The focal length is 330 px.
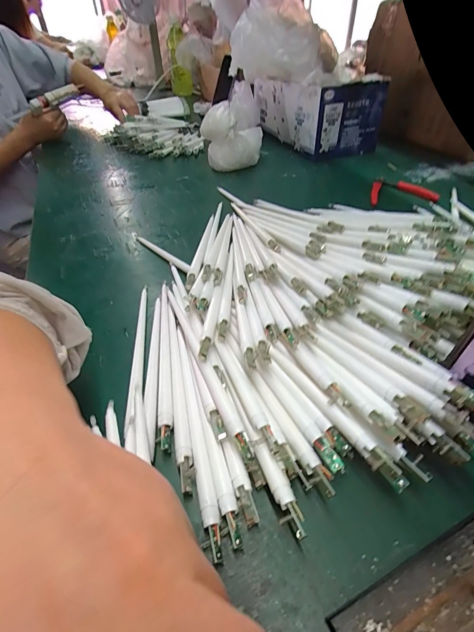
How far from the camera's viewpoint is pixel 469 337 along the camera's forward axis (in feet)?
0.75

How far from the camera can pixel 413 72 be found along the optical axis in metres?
0.74

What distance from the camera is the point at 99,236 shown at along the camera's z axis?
47.7 centimetres

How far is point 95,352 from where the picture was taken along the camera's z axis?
30.9 cm

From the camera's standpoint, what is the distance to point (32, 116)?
0.81m

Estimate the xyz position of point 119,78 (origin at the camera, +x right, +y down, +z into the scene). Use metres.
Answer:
(-0.558, -1.133, 1.585)

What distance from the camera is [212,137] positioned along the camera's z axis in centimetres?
64.6

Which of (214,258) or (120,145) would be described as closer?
(214,258)

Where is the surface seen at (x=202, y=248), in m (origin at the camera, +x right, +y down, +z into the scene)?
(-0.044, -0.085, 0.417)

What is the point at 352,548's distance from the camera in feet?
0.65

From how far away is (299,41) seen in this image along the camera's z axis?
2.023 feet

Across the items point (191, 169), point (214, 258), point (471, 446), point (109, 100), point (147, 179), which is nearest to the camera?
point (471, 446)

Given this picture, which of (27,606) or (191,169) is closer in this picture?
(27,606)

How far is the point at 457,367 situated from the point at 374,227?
18.3 centimetres

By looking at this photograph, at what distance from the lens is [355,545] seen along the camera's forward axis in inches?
7.85

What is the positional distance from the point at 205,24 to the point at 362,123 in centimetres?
91.0

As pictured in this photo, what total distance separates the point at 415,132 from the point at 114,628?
96.5cm

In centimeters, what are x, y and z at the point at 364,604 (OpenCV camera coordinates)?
(6.5, 14.8, 17.1)

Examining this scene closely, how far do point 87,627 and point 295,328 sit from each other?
22.4 cm

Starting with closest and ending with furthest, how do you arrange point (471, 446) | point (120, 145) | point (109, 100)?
point (471, 446) < point (120, 145) < point (109, 100)

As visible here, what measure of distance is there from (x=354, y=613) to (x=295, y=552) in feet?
0.13

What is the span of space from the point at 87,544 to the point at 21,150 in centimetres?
101.5

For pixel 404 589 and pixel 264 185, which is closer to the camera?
pixel 404 589
